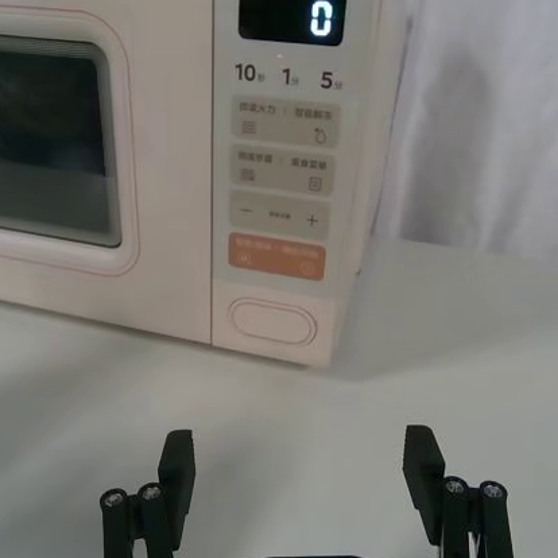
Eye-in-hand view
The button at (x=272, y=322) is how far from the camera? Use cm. approximately 33.7 cm
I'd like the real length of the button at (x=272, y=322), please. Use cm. approximately 5.7 cm
